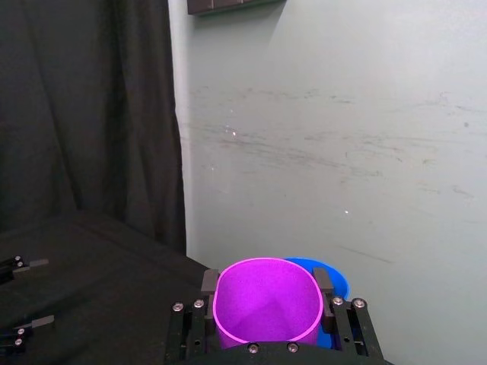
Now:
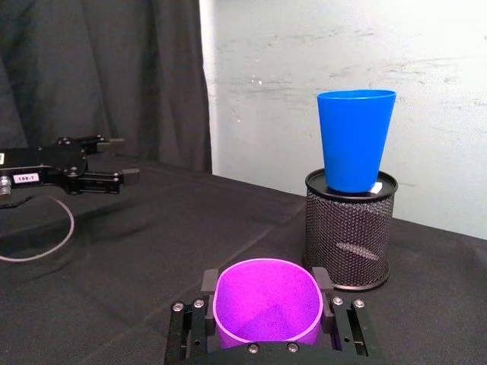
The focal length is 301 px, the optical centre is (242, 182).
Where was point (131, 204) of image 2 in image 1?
[70, 305]
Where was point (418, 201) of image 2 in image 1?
[394, 279]
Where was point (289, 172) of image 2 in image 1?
[263, 229]
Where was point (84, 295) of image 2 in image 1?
out of view
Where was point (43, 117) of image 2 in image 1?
out of view
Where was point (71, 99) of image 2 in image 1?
[23, 155]
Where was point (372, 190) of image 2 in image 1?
out of view
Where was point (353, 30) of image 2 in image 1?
[329, 94]
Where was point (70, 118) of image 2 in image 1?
[23, 175]
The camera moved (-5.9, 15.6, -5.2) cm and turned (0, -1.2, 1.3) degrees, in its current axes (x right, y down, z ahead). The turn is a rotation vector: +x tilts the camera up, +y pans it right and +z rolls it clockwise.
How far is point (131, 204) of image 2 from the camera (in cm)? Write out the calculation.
In image 1: (70, 305)
Lens distortion: small
With the camera's turn undone = (70, 305) rotated by (0, 1.2, -1.3) degrees = (81, 307)
Shift in y = 307 - 204 = 103 px
Pixels from centre = 307 - 182 = 125 px
Depth = (focal length * move down - pixels from centre * move ahead) / shift = (301 * 15.6 - 125 * (-5.2)) / 103 = (4695.6 - (-650)) / 103 = 5345.6 / 103 = 51.9 cm
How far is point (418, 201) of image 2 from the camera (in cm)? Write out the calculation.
In image 1: (394, 279)
Lens distortion: small
With the camera's turn undone = (394, 279) rotated by (0, 1.2, -1.3) degrees = (404, 276)
Shift in y = 276 - 201 = 75 px
Pixels from centre = 276 - 182 = 94 px
Depth = (focal length * move down - pixels from centre * move ahead) / shift = (301 * 15.6 - 94 * (-5.2)) / 75 = (4695.6 - (-488.8)) / 75 = 5184.4 / 75 = 69.1 cm
